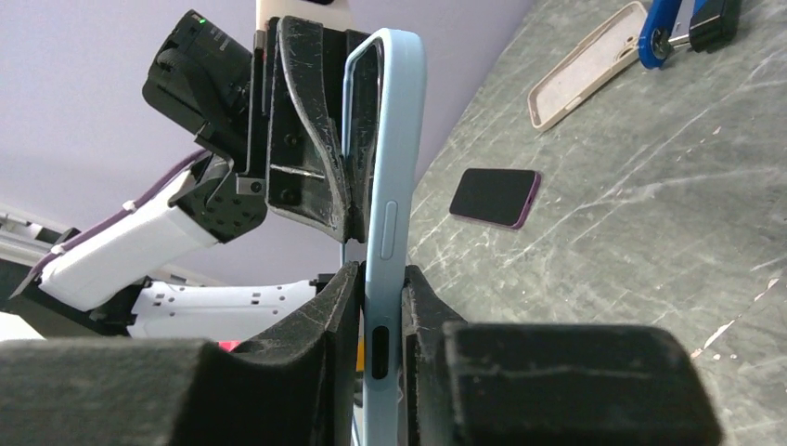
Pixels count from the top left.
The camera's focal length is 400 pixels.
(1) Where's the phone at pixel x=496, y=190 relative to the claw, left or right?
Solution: Right.
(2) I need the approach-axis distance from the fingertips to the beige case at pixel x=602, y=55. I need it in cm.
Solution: 34.2 centimetres.
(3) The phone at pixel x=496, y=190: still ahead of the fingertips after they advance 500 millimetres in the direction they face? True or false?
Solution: False.
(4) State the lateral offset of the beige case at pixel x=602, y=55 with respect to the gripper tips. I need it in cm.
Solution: Right: 22.7 centimetres.
